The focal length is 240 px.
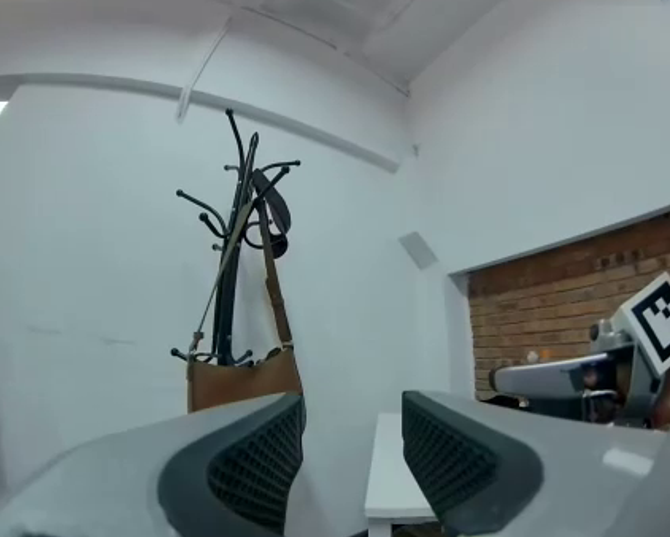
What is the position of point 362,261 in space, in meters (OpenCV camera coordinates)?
(0.139, -0.037, 1.197)

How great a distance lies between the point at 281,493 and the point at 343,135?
4.889 feet

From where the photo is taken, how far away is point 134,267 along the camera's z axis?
0.723 m

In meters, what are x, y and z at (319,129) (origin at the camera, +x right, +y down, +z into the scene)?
(-0.091, -0.760, 1.217)

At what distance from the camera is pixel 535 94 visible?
885 millimetres

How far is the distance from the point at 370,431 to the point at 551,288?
1.083 meters

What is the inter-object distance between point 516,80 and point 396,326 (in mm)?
1626

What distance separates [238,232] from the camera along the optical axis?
0.614m

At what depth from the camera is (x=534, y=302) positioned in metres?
0.922

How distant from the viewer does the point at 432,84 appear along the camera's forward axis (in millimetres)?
1560

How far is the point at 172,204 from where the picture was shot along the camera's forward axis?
83.9cm

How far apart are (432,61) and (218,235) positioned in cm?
226.1

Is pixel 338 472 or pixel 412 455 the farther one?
pixel 338 472

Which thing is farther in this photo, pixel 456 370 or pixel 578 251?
pixel 456 370

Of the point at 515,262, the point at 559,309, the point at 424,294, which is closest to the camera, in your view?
the point at 559,309

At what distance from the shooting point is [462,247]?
1.190 meters

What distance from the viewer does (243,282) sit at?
904 mm

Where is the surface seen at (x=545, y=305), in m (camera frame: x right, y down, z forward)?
(0.975, 0.168, 0.871)

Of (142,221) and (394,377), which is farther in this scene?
(394,377)

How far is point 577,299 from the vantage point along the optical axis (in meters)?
0.749

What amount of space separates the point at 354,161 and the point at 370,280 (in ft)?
2.375

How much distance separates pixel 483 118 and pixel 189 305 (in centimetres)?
178.6

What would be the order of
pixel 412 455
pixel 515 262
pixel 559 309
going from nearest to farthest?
pixel 412 455
pixel 559 309
pixel 515 262
